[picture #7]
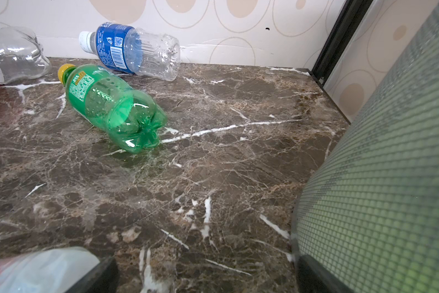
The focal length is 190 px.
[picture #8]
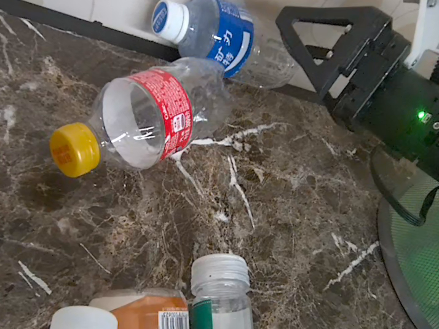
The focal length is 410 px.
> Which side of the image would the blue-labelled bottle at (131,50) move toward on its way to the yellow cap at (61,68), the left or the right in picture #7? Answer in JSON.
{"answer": "left"}
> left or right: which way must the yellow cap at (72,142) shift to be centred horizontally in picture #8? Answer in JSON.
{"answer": "right"}
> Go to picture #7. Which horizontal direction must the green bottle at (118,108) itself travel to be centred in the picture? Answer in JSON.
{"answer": "right"}
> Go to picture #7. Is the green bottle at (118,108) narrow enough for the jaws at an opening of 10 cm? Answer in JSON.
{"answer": true}
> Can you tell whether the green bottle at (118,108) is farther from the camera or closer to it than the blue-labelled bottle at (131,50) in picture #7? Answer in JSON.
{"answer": "closer"}
